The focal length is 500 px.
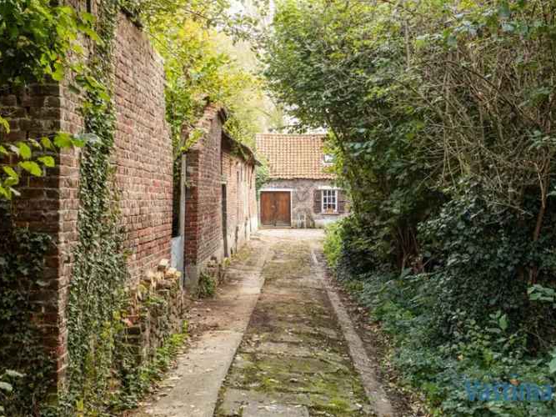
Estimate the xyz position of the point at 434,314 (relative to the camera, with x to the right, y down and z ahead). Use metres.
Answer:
(2.01, 1.35, 6.43)

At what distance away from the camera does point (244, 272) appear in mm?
13617

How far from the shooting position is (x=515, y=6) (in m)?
4.18

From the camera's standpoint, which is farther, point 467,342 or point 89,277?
point 467,342

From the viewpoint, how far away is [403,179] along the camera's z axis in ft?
28.5

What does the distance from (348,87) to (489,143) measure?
403cm

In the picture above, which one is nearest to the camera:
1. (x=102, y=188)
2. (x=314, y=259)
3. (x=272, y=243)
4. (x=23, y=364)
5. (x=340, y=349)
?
(x=23, y=364)

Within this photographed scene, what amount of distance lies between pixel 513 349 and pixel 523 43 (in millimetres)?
3201

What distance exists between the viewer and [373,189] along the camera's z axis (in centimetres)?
1040

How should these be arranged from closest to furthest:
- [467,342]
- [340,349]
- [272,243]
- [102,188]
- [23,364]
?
1. [23,364]
2. [102,188]
3. [467,342]
4. [340,349]
5. [272,243]

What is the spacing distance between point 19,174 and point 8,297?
0.89 m

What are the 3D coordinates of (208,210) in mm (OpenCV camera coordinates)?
(-1619, 49, 11852)

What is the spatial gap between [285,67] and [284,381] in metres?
7.11

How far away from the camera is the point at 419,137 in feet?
23.9

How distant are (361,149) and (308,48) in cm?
257

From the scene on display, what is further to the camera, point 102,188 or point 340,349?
point 340,349

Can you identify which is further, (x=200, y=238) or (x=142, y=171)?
(x=200, y=238)

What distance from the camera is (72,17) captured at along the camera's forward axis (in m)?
3.24

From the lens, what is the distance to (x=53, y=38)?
312cm

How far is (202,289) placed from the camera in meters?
10.2

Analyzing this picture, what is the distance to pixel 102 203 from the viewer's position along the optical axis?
15.2ft

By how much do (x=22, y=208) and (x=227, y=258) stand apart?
11.6 metres

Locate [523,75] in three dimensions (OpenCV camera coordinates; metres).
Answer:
(2.75, -1.49, 5.58)
